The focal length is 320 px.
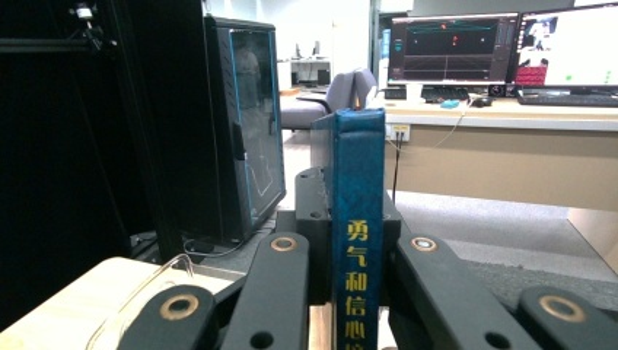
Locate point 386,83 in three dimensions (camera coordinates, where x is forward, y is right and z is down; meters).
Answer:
(1.779, 0.443, -0.511)

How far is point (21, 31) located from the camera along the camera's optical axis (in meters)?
0.988

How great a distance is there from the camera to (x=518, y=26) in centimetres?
153.3

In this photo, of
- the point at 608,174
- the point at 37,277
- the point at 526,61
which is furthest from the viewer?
the point at 526,61

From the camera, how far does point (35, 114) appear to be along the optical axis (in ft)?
3.478

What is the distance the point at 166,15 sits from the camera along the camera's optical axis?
122.4 cm

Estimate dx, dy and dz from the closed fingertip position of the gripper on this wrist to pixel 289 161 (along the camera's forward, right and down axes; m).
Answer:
(2.879, -0.186, -0.135)

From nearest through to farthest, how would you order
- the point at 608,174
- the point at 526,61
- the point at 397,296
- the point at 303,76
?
the point at 397,296, the point at 608,174, the point at 526,61, the point at 303,76

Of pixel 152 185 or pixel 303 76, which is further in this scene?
pixel 303 76

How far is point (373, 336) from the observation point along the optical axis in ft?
0.241

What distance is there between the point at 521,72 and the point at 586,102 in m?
0.334

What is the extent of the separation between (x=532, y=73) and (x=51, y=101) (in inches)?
82.40

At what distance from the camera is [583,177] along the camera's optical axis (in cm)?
132.5

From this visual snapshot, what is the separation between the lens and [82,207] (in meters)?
1.261

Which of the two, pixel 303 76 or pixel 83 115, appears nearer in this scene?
pixel 83 115

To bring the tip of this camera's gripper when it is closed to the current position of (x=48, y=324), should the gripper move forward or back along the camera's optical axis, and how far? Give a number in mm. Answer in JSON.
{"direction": "forward", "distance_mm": 358}

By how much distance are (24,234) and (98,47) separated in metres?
0.705

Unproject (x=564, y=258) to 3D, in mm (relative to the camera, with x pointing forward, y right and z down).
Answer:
(1562, 1276, 418)

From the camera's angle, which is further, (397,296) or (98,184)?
(98,184)

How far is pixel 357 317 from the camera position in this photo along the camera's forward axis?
0.073 meters

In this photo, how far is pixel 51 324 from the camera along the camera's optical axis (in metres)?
0.470

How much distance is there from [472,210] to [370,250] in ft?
7.384

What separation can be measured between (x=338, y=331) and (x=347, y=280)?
1.3 centimetres

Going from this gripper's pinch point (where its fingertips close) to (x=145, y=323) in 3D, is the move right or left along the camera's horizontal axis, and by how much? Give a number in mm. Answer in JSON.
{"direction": "left", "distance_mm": 36}

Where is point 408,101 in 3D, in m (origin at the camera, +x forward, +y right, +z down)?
(1.563, 0.497, -0.363)

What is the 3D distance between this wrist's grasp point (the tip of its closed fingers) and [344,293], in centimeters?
4.5

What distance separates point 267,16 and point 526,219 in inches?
178.30
